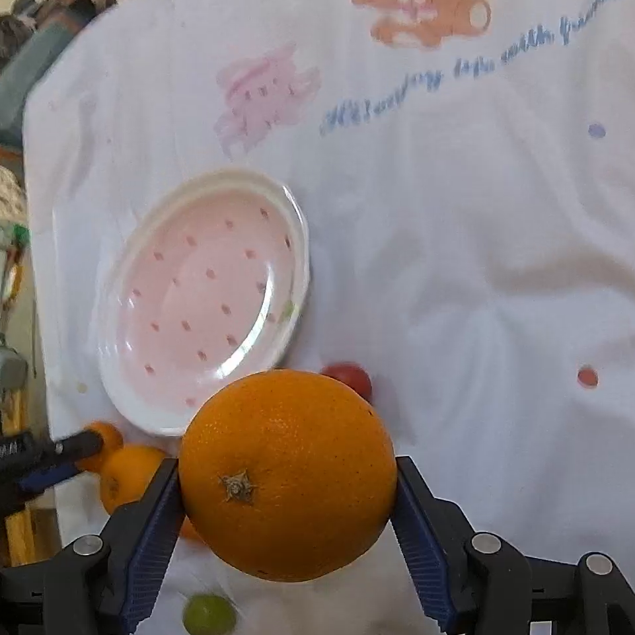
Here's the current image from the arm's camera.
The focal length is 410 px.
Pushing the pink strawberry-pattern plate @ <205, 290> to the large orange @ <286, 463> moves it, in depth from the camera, closer
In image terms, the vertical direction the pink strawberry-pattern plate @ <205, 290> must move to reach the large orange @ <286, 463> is down.
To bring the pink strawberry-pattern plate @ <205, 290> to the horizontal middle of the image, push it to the right.
